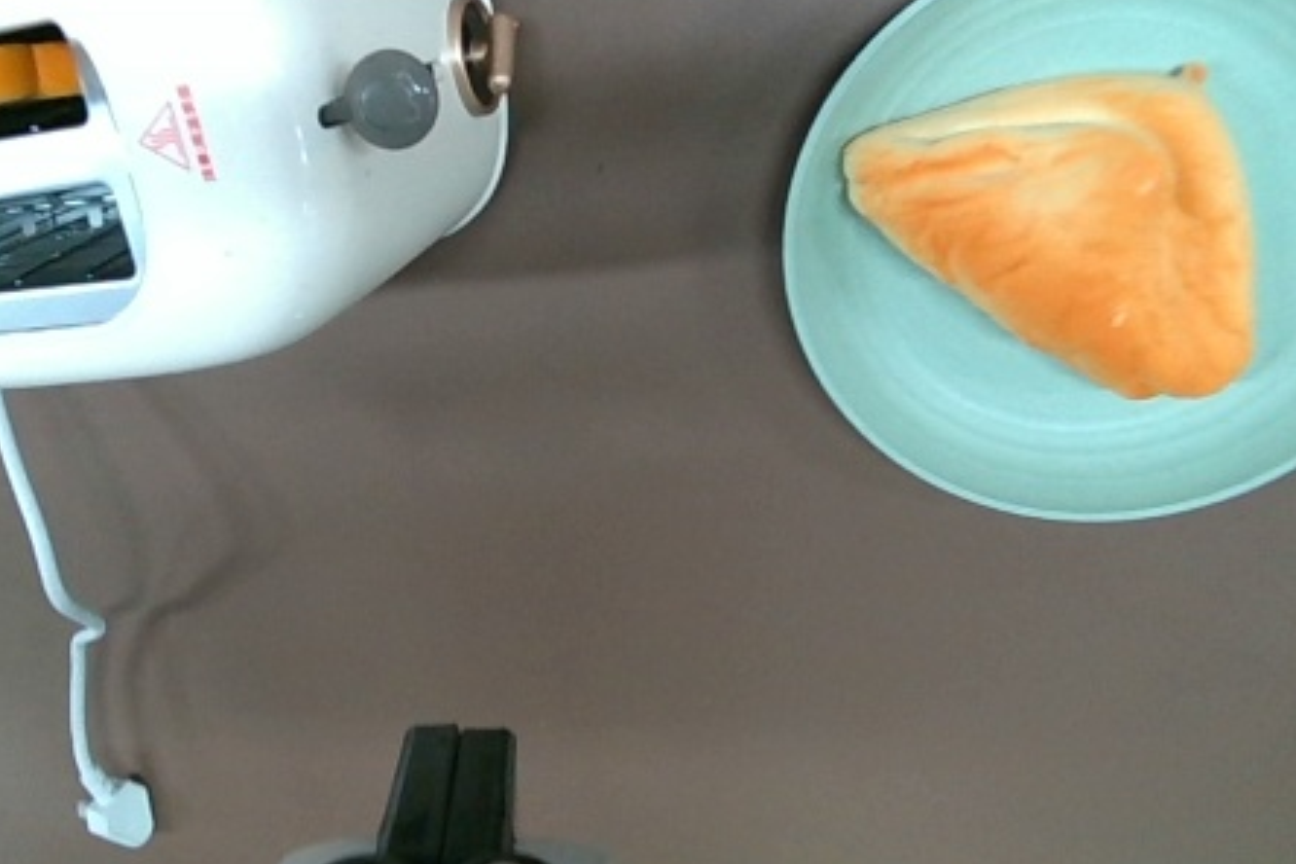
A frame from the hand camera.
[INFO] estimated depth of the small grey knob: 28 cm
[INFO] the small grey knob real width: 2 cm
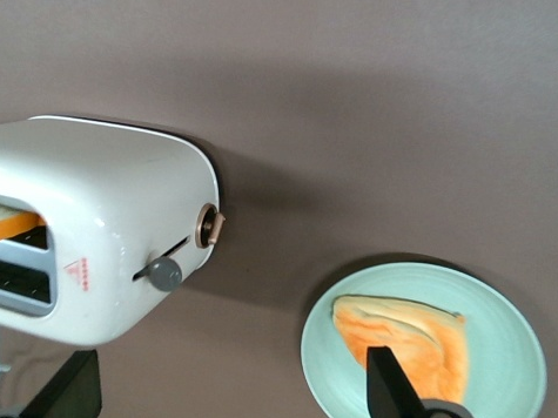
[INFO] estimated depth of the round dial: 39 cm
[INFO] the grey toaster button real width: 2 cm
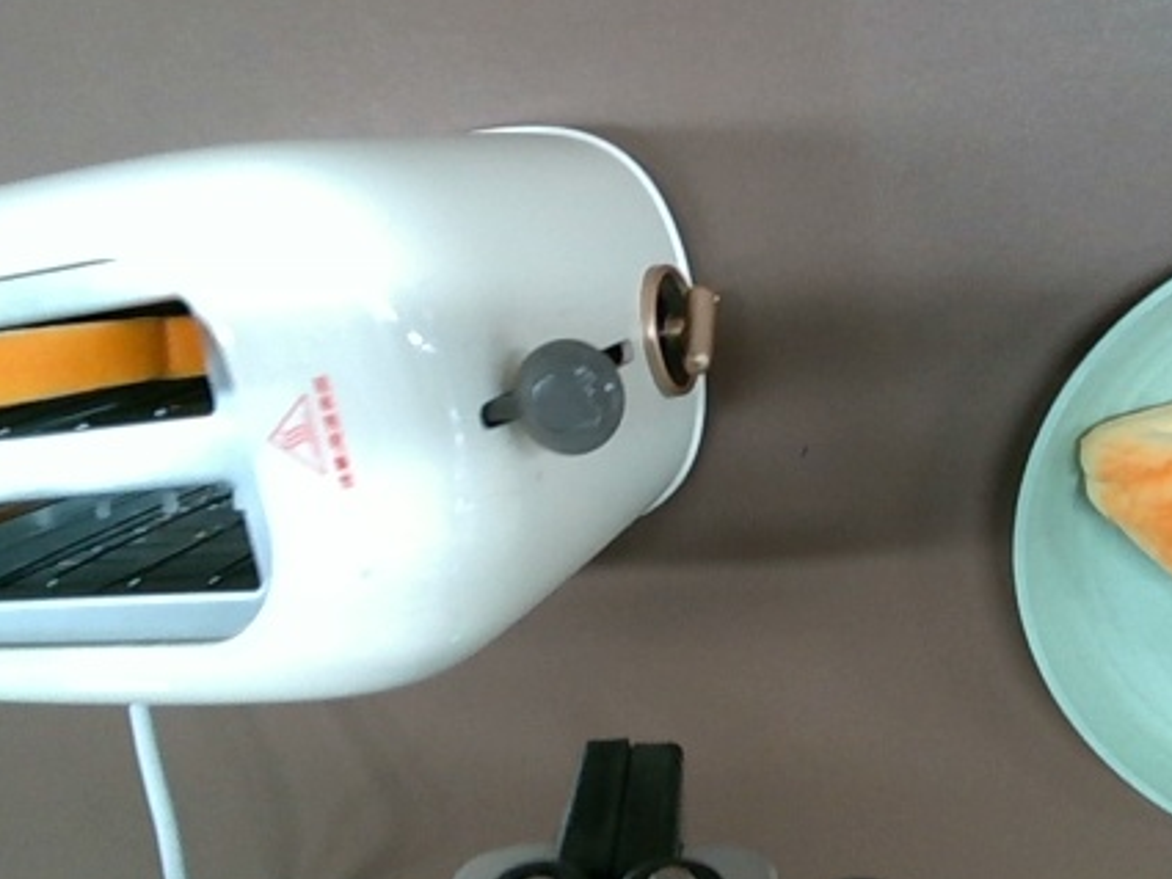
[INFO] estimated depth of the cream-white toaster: 22 cm
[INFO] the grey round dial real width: 2 cm
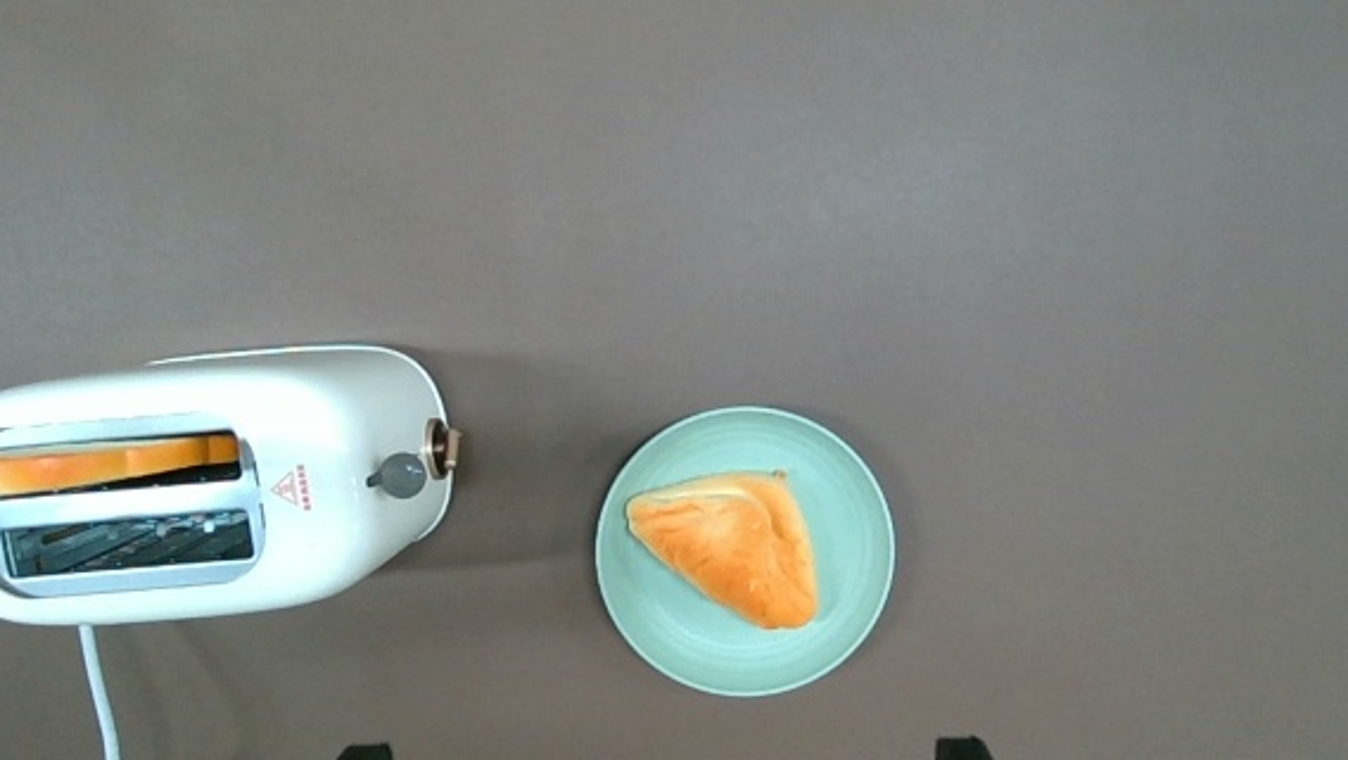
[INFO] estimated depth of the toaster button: 48 cm
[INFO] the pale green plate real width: 20 cm
